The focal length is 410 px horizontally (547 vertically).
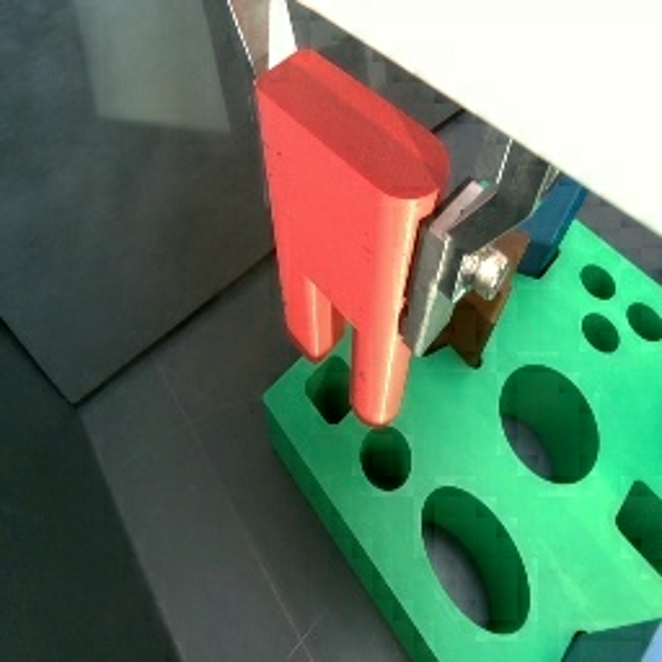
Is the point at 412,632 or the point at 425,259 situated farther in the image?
the point at 412,632

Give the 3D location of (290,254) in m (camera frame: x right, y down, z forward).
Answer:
(-0.013, -0.023, 0.158)

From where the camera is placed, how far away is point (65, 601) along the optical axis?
0.550ft

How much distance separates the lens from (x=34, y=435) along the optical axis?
213mm

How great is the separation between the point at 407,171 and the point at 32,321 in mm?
250

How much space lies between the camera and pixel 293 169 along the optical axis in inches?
5.12

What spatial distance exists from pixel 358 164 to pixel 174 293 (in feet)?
0.706

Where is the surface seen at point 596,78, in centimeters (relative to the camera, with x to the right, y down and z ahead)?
(4.1, -2.9, 6.1)

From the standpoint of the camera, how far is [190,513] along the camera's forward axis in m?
0.243

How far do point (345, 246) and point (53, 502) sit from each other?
175mm

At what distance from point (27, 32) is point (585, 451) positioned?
0.365m

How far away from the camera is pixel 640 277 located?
26.0 cm

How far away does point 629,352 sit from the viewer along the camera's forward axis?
236mm

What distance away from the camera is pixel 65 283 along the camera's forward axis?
25.6 cm

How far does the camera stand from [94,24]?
24.9cm

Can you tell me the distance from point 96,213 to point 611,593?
32.3cm

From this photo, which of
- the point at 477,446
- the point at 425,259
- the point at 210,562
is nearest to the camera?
the point at 425,259

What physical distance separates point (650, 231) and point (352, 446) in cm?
32.1

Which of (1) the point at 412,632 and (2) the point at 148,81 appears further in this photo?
(2) the point at 148,81

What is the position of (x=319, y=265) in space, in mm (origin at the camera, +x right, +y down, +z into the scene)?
(-1, -18, 145)

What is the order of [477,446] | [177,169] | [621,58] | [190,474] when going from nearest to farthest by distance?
[621,58]
[477,446]
[190,474]
[177,169]

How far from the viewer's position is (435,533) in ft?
0.785

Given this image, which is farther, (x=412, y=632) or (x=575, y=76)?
(x=412, y=632)
